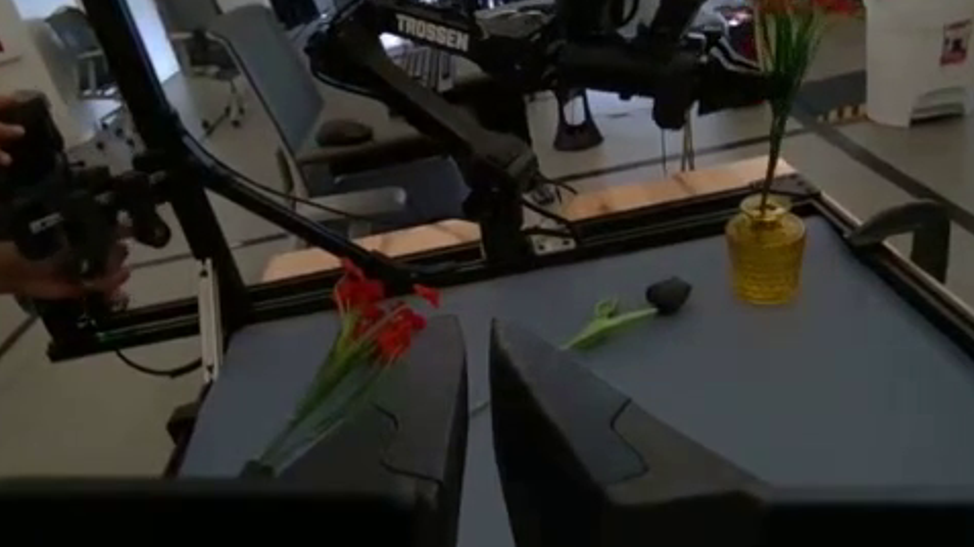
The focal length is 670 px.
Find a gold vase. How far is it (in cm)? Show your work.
Pixel: (766, 229)
Edge pixels: (765, 203), (765, 303)
Apparent span = 303 - 203 = 100 px
True span ≈ 10.3 cm
Depth = focal length * true span / apparent span = 670 * 10.3 / 100 = 69.0 cm
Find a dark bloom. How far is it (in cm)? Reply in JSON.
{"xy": [666, 294], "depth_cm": 68.5}
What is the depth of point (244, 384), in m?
0.754
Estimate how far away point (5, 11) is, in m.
4.696
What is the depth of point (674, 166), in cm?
282.1
